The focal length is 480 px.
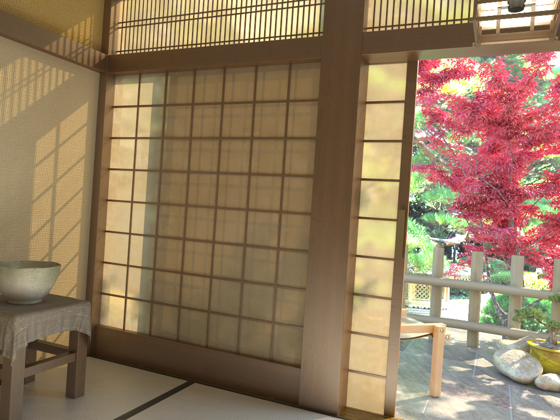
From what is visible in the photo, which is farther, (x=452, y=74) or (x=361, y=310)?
(x=452, y=74)

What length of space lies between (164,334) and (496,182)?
3862 mm

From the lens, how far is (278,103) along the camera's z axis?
330 centimetres

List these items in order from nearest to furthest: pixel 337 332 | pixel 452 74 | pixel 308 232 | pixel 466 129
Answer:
pixel 337 332 → pixel 308 232 → pixel 466 129 → pixel 452 74

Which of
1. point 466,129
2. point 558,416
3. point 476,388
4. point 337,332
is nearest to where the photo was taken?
point 337,332

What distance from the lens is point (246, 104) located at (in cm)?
340

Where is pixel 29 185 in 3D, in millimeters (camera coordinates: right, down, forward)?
(-1719, -167, 3331)

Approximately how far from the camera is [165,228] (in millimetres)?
3661

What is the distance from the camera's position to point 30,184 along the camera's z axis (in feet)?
11.0

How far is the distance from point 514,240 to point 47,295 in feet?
15.4

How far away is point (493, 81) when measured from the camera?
4.70 metres

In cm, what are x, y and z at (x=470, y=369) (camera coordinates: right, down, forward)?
(174, 146, 443)

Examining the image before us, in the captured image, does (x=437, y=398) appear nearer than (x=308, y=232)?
No

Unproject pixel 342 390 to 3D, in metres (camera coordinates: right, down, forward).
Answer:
(0.40, 1.14, 3.06)

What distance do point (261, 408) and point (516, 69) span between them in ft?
25.5

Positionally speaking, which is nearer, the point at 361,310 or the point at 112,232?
the point at 361,310

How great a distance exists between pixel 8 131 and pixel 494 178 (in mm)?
4984

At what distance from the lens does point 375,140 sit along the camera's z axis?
10.2 feet

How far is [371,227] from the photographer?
3129 millimetres

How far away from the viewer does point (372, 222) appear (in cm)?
313

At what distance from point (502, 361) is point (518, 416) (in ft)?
3.16

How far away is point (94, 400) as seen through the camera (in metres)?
2.97

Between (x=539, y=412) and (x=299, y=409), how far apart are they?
185cm
